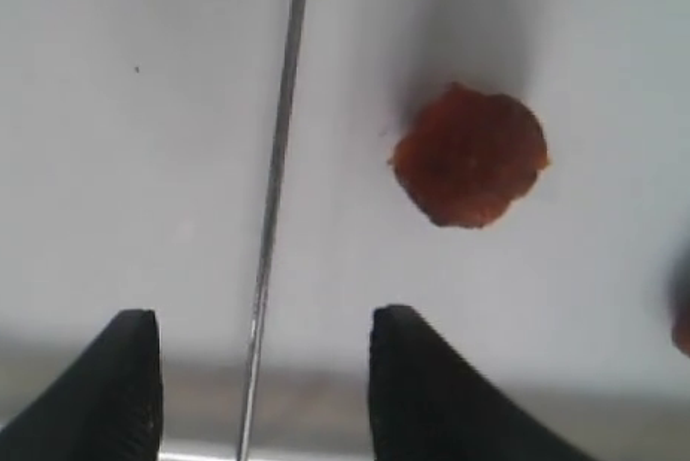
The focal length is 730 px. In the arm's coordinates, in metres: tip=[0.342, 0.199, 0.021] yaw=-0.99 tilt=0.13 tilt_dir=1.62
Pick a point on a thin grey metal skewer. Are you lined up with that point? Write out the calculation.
Thin grey metal skewer: at (255, 361)
Spot straight below the gripper: (281, 276)
Offset right in the image ≈ -0.005 m
Offset up in the image ≈ -0.020 m
Image right, in the arm's axes = (cos(yaw), sin(yaw)) = (cos(-0.99), sin(-0.99)) = (0.549, -0.836)
Image up, in the arm's axes = (-sin(yaw), cos(yaw)) = (0.836, 0.549)
Move = offset right × image right + offset up × image up = -0.005 × (0.549, -0.836) + (-0.020) × (0.836, 0.549) = (-0.019, -0.007) m
New position = tip + move = (0.342, 0.199) + (-0.019, -0.007) = (0.323, 0.192) m
Distance to move = √((-0.019)² + (-0.007)²) = 0.02025 m
Lined up (within 0.02 m)? 0.02025 ≥ 0.02, so no
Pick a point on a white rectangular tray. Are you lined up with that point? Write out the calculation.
White rectangular tray: at (60, 0)
Spot straight below the gripper: (281, 276)
Offset right in the image ≈ -0.044 m
Offset up in the image ≈ 0.054 m
Image right, in the arm's axes = (cos(yaw), sin(yaw)) = (cos(-0.99), sin(-0.99)) = (0.549, -0.836)
Image up, in the arm's axes = (-sin(yaw), cos(yaw)) = (0.836, 0.549)
Move = offset right × image right + offset up × image up = -0.044 × (0.549, -0.836) + 0.054 × (0.836, 0.549) = (0.021, 0.066) m
New position = tip + move = (0.342, 0.199) + (0.021, 0.066) = (0.363, 0.265) m
Distance to move = √(0.021² + 0.066²) = 0.069 m
Lined up (within 0.02 m)? 0.069 ≥ 0.02, so no
